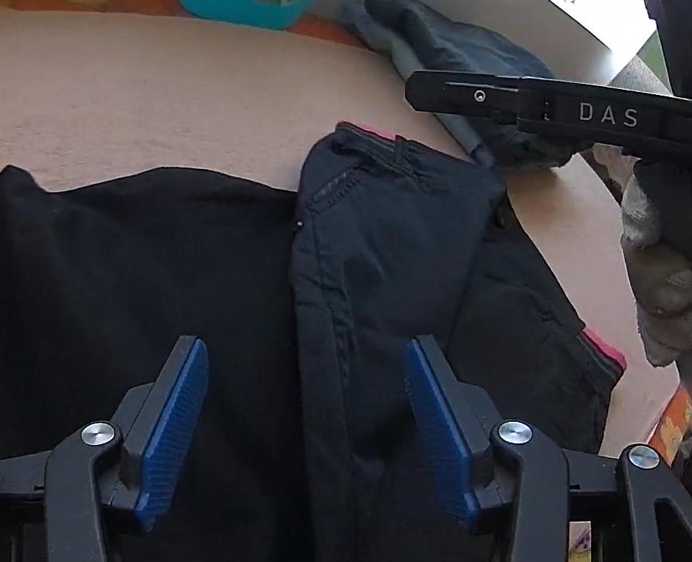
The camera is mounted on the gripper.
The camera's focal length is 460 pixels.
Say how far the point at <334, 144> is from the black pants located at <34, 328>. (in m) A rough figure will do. 0.23 m
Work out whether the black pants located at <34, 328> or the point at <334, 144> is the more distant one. The point at <334, 144>
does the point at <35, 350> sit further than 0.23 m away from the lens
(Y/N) N
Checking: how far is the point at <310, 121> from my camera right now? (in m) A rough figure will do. 0.35 m
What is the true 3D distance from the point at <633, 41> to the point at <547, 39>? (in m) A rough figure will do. 0.34 m
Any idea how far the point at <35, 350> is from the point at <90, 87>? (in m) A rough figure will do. 0.21 m
